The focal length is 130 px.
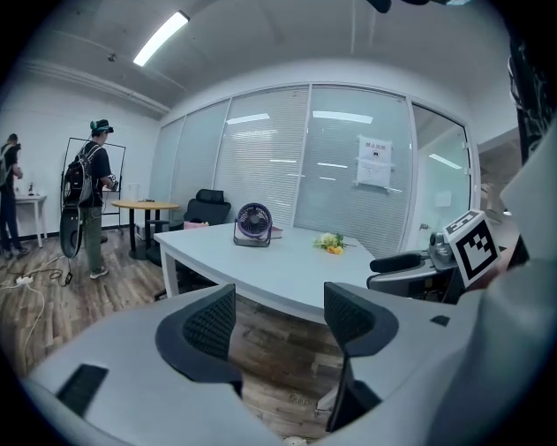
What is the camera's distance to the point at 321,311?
0.840 ft

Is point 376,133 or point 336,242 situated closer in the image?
point 336,242

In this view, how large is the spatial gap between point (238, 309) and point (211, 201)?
46.65 inches

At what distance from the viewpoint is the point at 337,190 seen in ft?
3.826

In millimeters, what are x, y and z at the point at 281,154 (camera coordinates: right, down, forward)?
(26, -720, 1298)

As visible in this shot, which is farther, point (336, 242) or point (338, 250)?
point (336, 242)

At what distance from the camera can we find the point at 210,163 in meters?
1.614

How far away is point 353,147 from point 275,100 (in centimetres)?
107.9

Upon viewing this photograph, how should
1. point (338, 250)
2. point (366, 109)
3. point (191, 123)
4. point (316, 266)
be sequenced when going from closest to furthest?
point (316, 266), point (338, 250), point (366, 109), point (191, 123)

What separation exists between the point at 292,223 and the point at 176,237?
995mm

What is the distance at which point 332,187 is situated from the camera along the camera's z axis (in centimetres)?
118.0

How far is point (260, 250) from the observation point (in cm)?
56.3

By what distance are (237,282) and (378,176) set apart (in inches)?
54.22

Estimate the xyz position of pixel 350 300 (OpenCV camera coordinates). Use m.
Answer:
(0.037, 0.041, 0.059)

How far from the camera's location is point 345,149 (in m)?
1.101

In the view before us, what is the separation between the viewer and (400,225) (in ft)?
3.286

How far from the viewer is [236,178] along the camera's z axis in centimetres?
149.4

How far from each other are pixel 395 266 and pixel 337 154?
1.244 m

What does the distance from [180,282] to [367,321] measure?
1.508 m

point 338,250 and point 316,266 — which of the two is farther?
point 338,250

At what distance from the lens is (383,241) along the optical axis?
42.01 inches

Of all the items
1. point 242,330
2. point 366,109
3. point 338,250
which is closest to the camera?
point 338,250

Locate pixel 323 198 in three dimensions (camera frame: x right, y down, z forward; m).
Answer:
(0.427, -0.235, 1.215)
